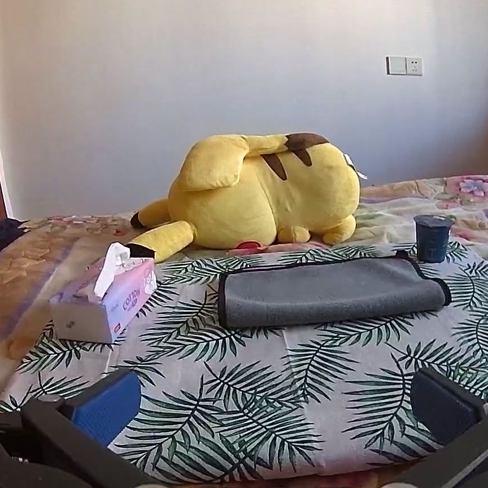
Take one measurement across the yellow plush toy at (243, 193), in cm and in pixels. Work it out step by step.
Real size ~ 21.0 cm
Opposite edges: (238, 135), (249, 242)
Size in pixels = sqrt((249 - 238)**2 + (242 - 135)**2) = 108 px
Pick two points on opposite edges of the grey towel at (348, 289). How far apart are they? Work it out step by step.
Real size ~ 27.8 cm
Opposite edges: (218, 303), (440, 280)
Size in pixels = sqrt((440 - 218)**2 + (303 - 280)**2) = 223 px
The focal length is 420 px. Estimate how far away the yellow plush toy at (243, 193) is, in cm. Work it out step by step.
Depth = focal length * real size / size in pixels = 420 * 21.0 / 108 = 81.7 cm
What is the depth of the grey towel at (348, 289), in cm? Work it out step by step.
Depth = focal length * real size / size in pixels = 420 * 27.8 / 223 = 52.4 cm
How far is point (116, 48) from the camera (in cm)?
149.7
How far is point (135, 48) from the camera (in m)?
1.508
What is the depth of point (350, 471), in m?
0.292
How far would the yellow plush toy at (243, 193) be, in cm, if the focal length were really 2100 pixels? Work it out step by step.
Depth = focal length * real size / size in pixels = 2100 * 21.0 / 108 = 408.3 cm
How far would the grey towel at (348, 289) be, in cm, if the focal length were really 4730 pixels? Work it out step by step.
Depth = focal length * real size / size in pixels = 4730 * 27.8 / 223 = 589.7 cm
